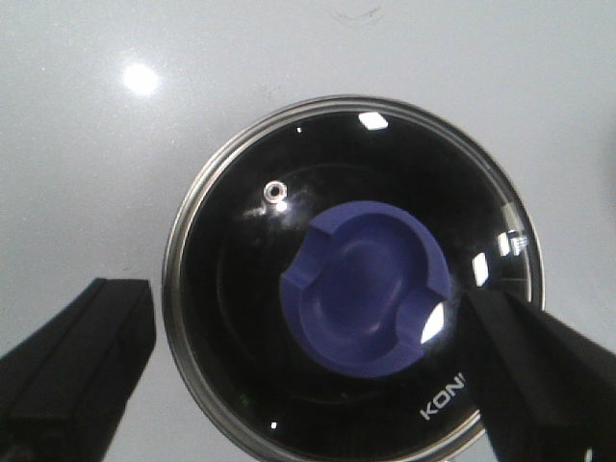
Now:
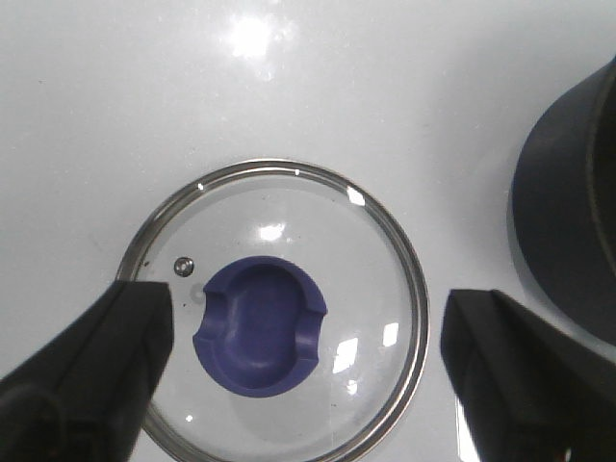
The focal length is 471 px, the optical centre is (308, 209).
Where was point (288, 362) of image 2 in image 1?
moved
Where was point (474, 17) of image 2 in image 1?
[144, 146]
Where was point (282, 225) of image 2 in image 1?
hidden
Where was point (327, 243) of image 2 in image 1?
hidden
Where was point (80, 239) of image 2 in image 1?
out of view
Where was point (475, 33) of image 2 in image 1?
[149, 160]
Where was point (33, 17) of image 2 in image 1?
out of view
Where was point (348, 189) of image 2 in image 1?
hidden
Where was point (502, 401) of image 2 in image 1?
on the gripper
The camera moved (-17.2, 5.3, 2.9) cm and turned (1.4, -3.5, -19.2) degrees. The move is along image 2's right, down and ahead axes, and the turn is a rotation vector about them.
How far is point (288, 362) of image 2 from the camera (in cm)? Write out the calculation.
Same point in image 1: it moved, so can't triangulate
Estimated depth ≈ 21.1 cm
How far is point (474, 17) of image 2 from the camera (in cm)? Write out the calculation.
Same point in image 1: (144, 146)
Lens distortion: small
Corrected for the turn = (144, 146) rotated by (-1.4, 3.5, 19.2) degrees = (203, 114)
Disparity in x = 203 - 474 = -271 px
Pixels from centre = 203 - 308 = -105 px
Depth = (focal length × move right - pixels from centre × move ahead) / disparity = (471 × (-17.2) - (-105) × 2.9) / (-271) = (-8101.2 - (-304.5)) / (-271) = -7796.7 / (-271) = 28.8 cm
